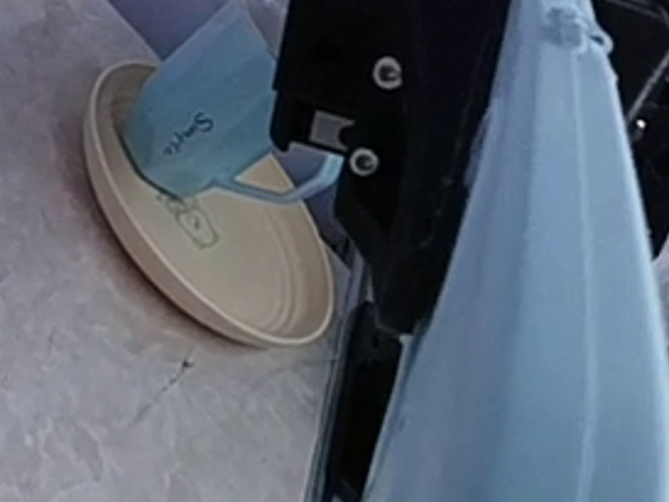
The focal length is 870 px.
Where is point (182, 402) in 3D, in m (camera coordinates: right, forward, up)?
(-0.074, 0.413, -0.073)

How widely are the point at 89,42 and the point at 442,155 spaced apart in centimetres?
44.7

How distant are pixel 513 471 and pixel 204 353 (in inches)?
16.56

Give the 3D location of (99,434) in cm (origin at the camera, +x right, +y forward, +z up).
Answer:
(-10.0, 35.4, -7.7)

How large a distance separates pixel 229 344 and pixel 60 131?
0.495ft

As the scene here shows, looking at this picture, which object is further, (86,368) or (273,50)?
(273,50)

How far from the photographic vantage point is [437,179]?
0.15 meters

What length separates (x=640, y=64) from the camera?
6.14 inches

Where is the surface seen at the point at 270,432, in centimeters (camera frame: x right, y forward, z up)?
(-3.4, 45.9, -9.7)

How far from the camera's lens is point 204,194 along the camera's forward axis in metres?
0.54

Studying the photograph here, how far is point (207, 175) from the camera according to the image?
1.591ft

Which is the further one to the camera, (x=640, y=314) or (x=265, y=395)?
(x=265, y=395)

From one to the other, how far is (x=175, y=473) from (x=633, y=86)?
0.29 metres

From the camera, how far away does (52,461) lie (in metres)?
0.32

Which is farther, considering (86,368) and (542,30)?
(86,368)

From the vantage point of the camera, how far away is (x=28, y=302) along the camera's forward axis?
36.4 cm

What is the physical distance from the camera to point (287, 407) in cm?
48.9

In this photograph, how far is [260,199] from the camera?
589 millimetres

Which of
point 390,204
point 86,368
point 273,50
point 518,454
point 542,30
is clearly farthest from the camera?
point 273,50

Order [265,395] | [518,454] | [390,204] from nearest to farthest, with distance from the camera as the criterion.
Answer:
[518,454]
[390,204]
[265,395]

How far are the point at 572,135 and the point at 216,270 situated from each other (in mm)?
434

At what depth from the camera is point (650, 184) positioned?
18.8cm
